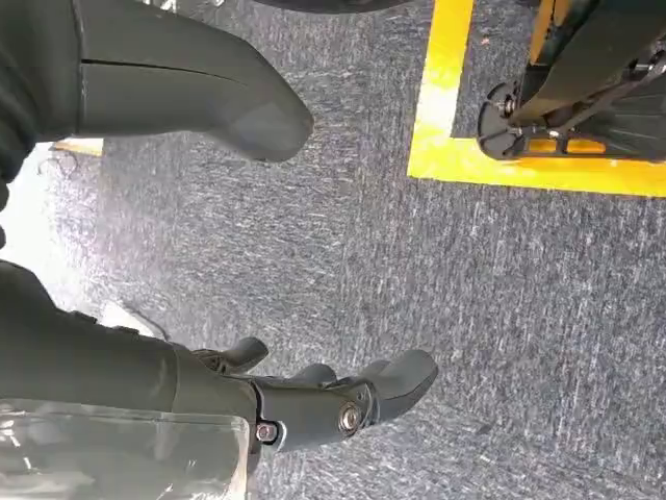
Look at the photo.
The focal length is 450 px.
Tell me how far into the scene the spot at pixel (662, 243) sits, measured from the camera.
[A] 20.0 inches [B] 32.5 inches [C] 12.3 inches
[A]
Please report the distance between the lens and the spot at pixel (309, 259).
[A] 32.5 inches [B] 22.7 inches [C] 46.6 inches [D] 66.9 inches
[A]
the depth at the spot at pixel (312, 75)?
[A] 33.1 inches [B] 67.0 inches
[A]
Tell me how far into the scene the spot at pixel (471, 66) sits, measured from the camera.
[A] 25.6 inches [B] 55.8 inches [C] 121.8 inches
[A]
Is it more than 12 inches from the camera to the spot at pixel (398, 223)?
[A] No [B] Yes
[B]
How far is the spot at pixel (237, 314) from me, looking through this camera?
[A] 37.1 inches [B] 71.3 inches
[A]
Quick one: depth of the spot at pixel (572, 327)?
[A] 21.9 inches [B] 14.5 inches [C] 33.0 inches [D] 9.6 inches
[A]
